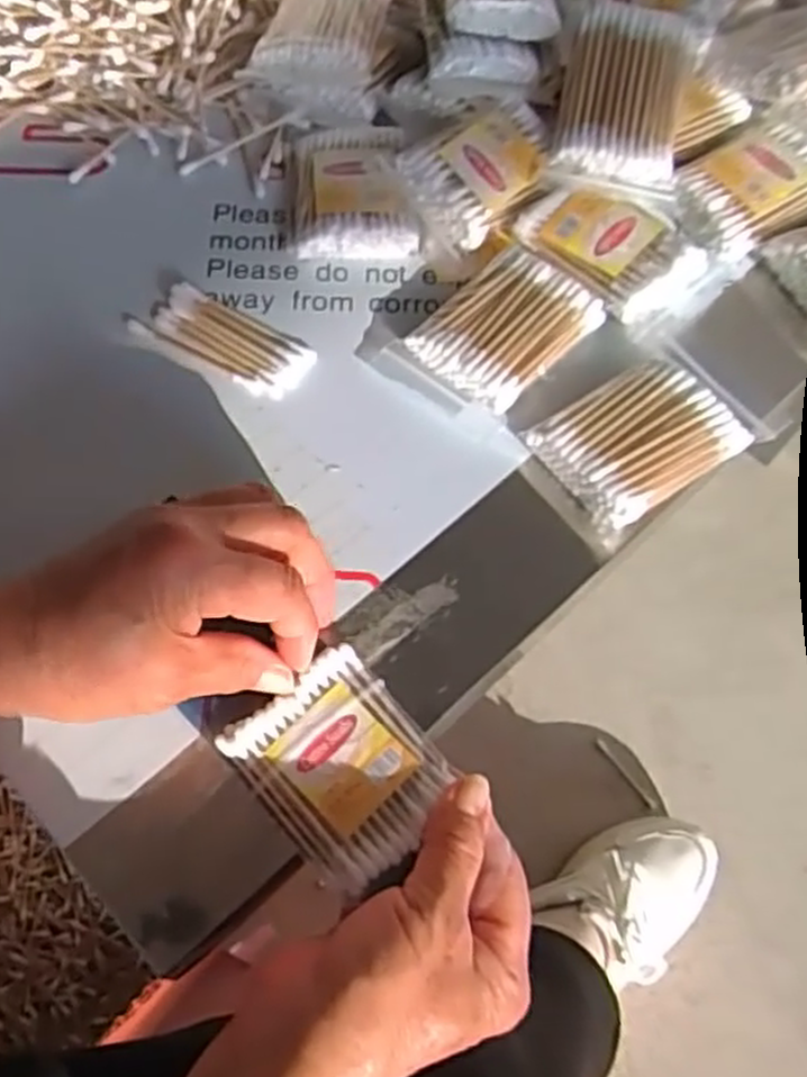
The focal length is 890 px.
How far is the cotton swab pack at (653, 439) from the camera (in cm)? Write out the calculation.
Opposite edges: (564, 489), (710, 390)
Physical size ≈ 7.6 cm
Size in pixels = sqrt((710 - 564)^2 + (489 - 390)^2) = 176 px
Depth = focal length * physical size / size in pixels = 890 * 7.6 / 176 = 38.4 cm
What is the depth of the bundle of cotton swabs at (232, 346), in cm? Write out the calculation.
Opposite edges: (152, 306), (302, 382)
Physical size ≈ 7.8 cm
Size in pixels = sqrt((302 - 152)^2 + (382 - 306)^2) = 168 px
Depth = focal length * physical size / size in pixels = 890 * 7.8 / 168 = 41.3 cm
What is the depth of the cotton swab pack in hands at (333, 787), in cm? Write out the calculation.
Opposite edges: (244, 700), (393, 883)
Physical size ≈ 8.7 cm
Size in pixels = sqrt((393 - 244)^2 + (883 - 700)^2) = 236 px
Depth = focal length * physical size / size in pixels = 890 * 8.7 / 236 = 32.8 cm
